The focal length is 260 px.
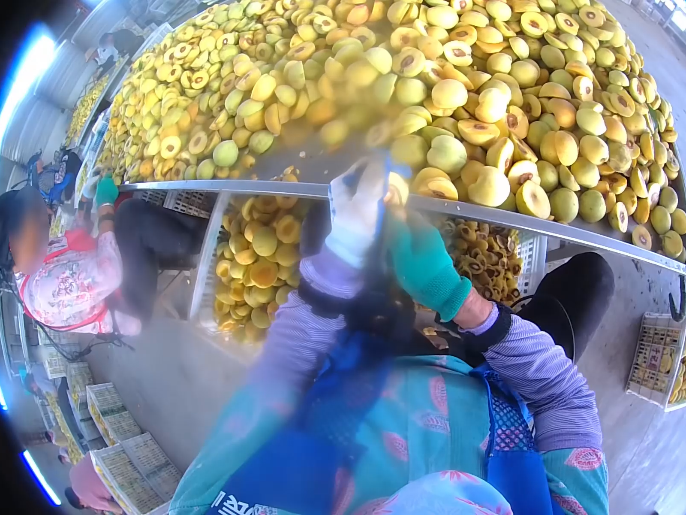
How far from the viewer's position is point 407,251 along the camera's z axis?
0.250 meters

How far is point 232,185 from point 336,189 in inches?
11.43

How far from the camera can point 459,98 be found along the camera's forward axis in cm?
34.3

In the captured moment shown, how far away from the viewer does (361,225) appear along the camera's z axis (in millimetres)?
260

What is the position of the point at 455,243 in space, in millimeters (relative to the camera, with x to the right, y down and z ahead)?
(260, -33, 570)

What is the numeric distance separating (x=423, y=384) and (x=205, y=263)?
0.665 meters

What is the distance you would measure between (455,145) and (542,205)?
6.59 inches

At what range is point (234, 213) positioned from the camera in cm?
70.6

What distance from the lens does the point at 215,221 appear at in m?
0.697

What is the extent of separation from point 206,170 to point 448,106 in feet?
1.644

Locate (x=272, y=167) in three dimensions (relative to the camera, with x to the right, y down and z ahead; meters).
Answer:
(-0.144, -0.179, 0.496)

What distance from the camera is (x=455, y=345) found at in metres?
0.379

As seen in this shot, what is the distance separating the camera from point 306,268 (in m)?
0.292

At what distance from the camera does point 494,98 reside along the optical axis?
31.8cm

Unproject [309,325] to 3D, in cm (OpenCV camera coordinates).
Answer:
(-3.9, 7.8, 29.8)

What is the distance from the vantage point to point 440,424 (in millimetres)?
199
